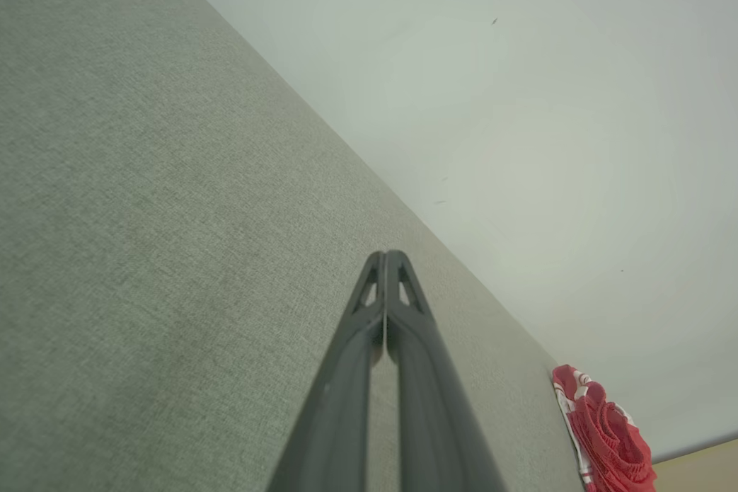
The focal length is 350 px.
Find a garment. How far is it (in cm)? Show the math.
Pixel: (603, 436)
Opposite edges: (572, 439), (631, 421)
Span in the image = √((631 - 572)² + (439 - 421)²) = 62 px
Actual span ≈ 8.8 cm
Depth = focal length · actual span / span in the image = 350 · 8.8 / 62 = 49.7 cm
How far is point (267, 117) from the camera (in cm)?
36.8
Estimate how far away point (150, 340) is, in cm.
16.4
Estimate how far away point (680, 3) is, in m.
0.490
